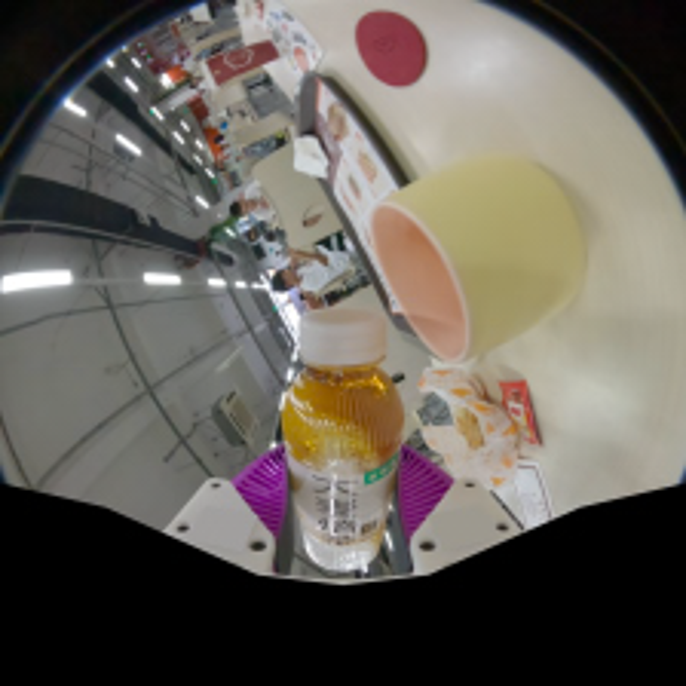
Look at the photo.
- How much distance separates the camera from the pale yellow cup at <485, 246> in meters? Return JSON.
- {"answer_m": 0.08}
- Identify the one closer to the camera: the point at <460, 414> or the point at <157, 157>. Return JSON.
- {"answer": "point at <460, 414>"}
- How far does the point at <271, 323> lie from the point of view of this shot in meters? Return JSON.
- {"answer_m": 8.14}
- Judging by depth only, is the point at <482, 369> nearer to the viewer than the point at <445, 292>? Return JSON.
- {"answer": false}
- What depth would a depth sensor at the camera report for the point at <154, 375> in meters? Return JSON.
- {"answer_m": 3.53}
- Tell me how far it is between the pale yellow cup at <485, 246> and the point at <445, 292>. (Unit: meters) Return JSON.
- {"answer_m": 0.07}
